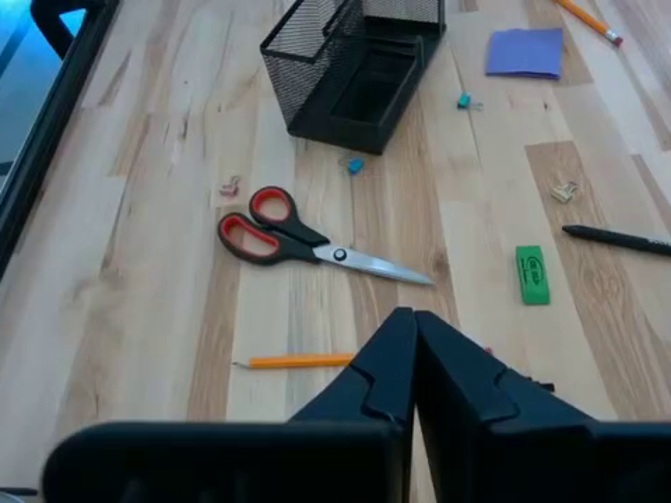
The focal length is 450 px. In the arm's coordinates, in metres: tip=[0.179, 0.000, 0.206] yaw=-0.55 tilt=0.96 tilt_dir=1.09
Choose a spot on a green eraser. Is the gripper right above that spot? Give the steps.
Green eraser: at (529, 253)
Where the gripper would land: (425, 478)
Gap right in the image ≈ 0.093 m
Gap up in the image ≈ 0.159 m
Image right, in the arm's axes = (cos(yaw), sin(yaw)) = (cos(-0.55), sin(-0.55)) = (0.853, -0.523)
Image up, in the arm's axes = (-sin(yaw), cos(yaw)) = (0.523, 0.853)
Move = gap right · image right + gap up · image up = 0.093 · (0.853, -0.523) + 0.159 · (0.523, 0.853) = (0.162, 0.087) m
New position = tip + move = (0.179, 0.000) + (0.162, 0.087) = (0.341, 0.087) m
Distance to move = √(0.162² + 0.087²) = 0.184 m
Lined up (within 0.02 m)? 0.184 ≥ 0.02, so no
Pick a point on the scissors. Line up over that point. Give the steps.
Scissors: at (298, 243)
Where the gripper would land: (425, 478)
Gap right in the image ≈ -0.095 m
Gap up in the image ≈ 0.182 m
Image right, in the arm's axes = (cos(yaw), sin(yaw)) = (cos(-0.55), sin(-0.55)) = (0.853, -0.523)
Image up, in the arm's axes = (-sin(yaw), cos(yaw)) = (0.523, 0.853)
Move = gap right · image right + gap up · image up = -0.095 · (0.853, -0.523) + 0.182 · (0.523, 0.853) = (0.014, 0.205) m
New position = tip + move = (0.179, 0.000) + (0.014, 0.205) = (0.193, 0.205) m
Distance to move = √(0.014² + 0.205²) = 0.205 m
Already lined up (within 0.02 m)? 0.205 ≥ 0.02, so no
